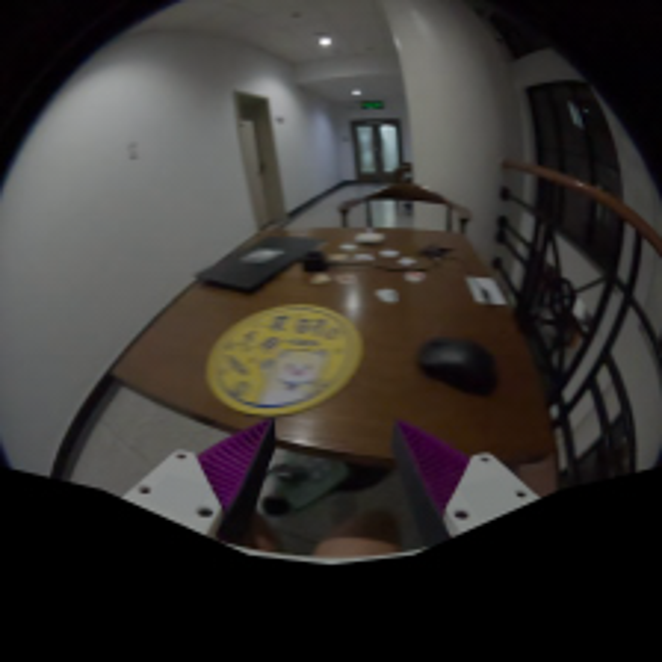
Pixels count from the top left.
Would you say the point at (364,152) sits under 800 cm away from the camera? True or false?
true
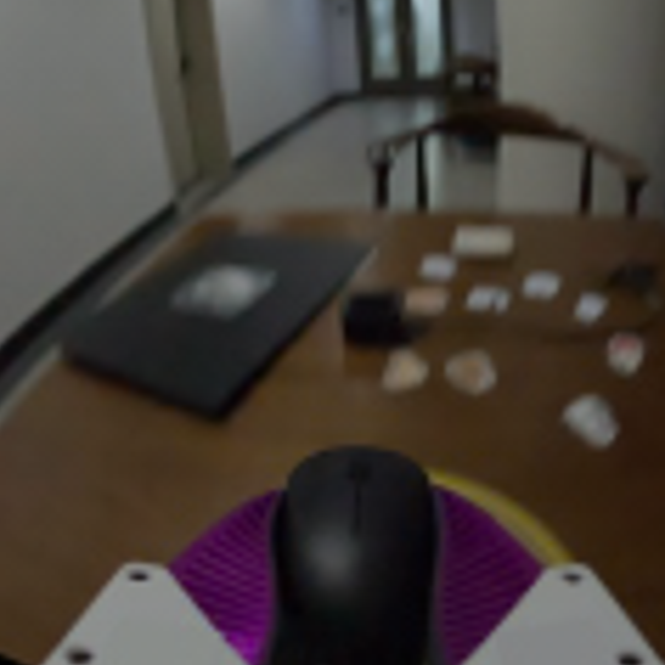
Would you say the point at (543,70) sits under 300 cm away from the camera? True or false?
true
